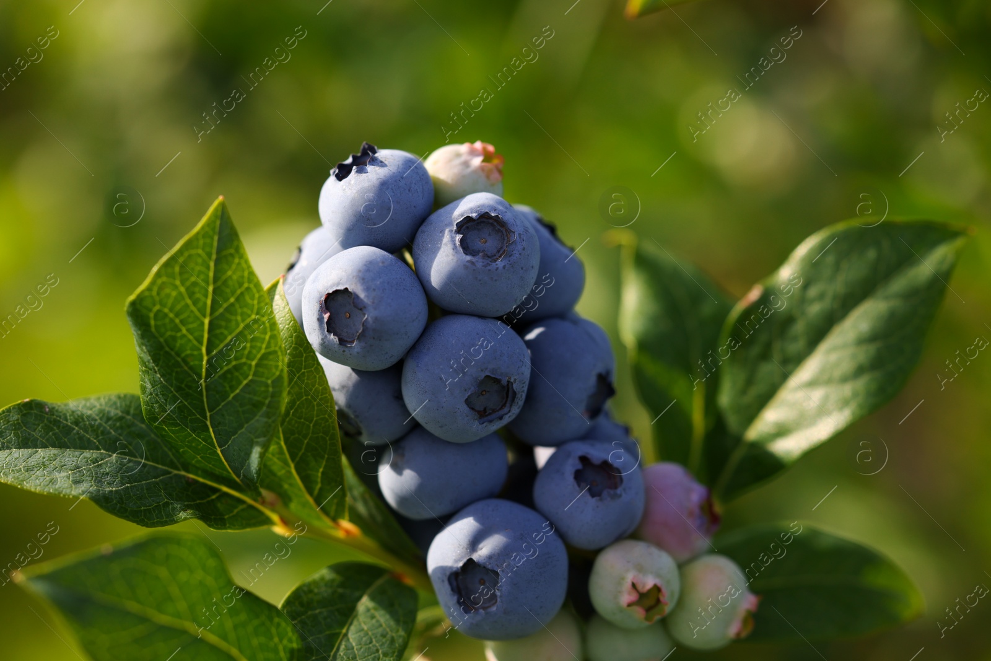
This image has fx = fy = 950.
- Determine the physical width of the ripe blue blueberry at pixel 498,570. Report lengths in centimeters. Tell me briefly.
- Something like 1.7 cm.
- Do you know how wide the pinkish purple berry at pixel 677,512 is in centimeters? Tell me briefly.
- 1.3 cm
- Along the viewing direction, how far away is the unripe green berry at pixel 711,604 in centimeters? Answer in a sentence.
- I'd estimate 12.0 cm.
